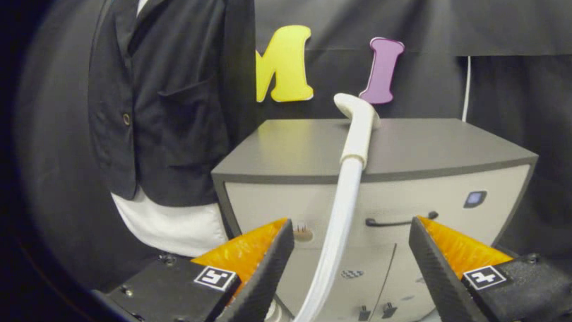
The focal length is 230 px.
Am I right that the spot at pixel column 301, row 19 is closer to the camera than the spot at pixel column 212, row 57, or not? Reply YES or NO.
NO
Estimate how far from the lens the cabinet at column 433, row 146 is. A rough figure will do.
In this image, the depth of the cabinet at column 433, row 146 is roughly 33 cm.
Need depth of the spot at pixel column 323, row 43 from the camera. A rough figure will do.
The distance between the lens and the spot at pixel column 323, row 43 is 72 cm.
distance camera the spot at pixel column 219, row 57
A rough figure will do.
From the lens, the spot at pixel column 219, row 57 is about 35 cm away.
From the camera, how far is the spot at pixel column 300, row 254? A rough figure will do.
The distance from the camera to the spot at pixel column 300, row 254 is 35 cm.
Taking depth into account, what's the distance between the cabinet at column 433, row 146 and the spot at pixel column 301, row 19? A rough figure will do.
The actual distance between the cabinet at column 433, row 146 and the spot at pixel column 301, row 19 is close to 69 cm.
